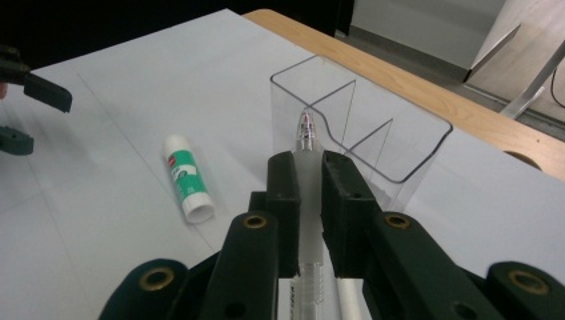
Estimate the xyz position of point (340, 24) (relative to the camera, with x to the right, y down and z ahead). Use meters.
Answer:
(0.385, -0.887, 1.901)

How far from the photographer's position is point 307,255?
0.289ft

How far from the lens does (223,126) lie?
0.344m

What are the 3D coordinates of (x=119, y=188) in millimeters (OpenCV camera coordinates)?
(-159, 29, 282)

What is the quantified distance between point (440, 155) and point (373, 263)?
28.9 centimetres

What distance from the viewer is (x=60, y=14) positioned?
71.1cm

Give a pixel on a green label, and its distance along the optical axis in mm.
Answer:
(187,179), 260 mm

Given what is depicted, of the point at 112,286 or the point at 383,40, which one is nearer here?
the point at 112,286

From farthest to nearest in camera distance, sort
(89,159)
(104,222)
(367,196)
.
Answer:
(89,159)
(104,222)
(367,196)

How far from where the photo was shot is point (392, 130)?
23.5cm

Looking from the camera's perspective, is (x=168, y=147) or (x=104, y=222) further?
(x=168, y=147)

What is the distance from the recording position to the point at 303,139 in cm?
9.5

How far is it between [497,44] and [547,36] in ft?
1.899

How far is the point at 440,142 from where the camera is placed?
0.191 metres

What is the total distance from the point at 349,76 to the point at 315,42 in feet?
1.068

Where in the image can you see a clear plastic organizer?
[400,140]

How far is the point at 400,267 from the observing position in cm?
5.5

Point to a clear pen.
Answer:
(305, 131)

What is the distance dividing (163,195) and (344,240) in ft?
0.796

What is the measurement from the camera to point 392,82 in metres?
0.443
